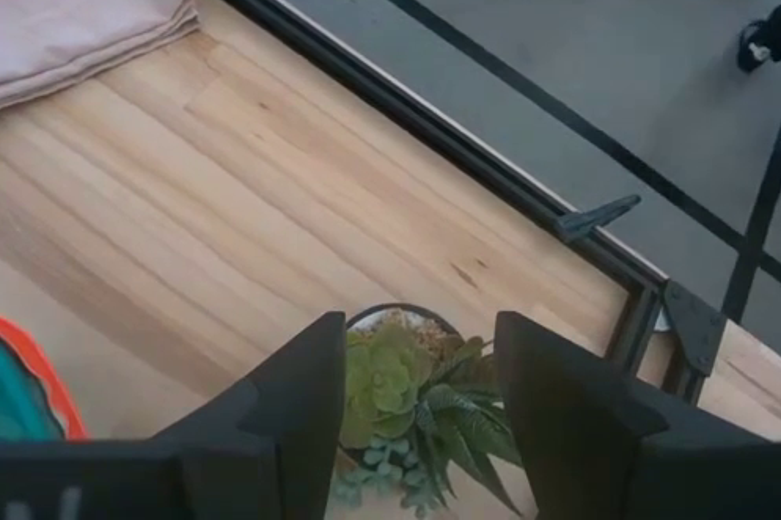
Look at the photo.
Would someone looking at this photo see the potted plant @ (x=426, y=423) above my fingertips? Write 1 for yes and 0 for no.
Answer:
0
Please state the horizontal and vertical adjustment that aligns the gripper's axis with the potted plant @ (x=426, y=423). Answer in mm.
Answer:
Right: 14 mm, down: 134 mm
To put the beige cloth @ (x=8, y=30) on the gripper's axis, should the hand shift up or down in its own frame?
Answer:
Up
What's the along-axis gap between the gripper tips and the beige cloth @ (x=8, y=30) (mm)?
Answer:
Approx. 314 mm
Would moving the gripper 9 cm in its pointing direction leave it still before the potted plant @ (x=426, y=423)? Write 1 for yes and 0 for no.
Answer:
1
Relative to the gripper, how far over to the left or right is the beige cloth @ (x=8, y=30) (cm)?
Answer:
Left: 29.1 cm
